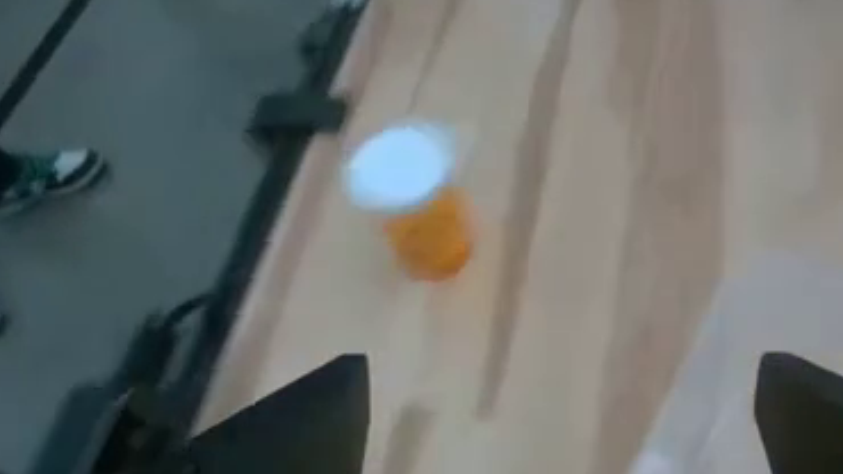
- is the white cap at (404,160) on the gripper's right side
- no
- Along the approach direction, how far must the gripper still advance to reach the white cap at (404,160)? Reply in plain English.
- Around 0.213 m to go.
